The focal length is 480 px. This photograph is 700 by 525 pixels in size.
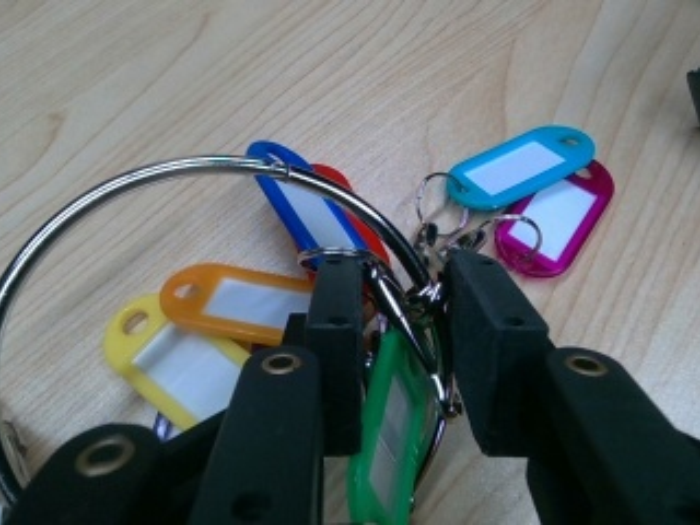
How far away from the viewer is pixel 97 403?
0.11 meters

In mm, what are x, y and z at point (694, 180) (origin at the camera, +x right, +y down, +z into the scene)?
(104, -25, 140)

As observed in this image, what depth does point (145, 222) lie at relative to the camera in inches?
5.27

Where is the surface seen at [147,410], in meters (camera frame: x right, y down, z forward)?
(-0.047, 0.034, 0.110)

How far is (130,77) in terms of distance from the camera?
16.1 centimetres

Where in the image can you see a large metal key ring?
[114, 182]

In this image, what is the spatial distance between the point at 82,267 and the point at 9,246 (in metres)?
0.02

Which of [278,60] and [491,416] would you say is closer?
[491,416]

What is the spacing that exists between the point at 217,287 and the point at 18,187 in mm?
83

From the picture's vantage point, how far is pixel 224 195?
0.453 feet

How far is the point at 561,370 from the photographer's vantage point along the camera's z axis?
67 millimetres

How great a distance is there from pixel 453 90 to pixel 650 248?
7.8 centimetres

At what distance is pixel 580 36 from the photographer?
0.17m

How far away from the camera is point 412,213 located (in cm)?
13.5

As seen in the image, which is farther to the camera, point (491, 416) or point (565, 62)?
point (565, 62)

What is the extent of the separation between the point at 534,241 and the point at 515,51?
0.08m

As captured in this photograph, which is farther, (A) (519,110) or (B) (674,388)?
(A) (519,110)

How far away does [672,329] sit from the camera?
0.388 ft
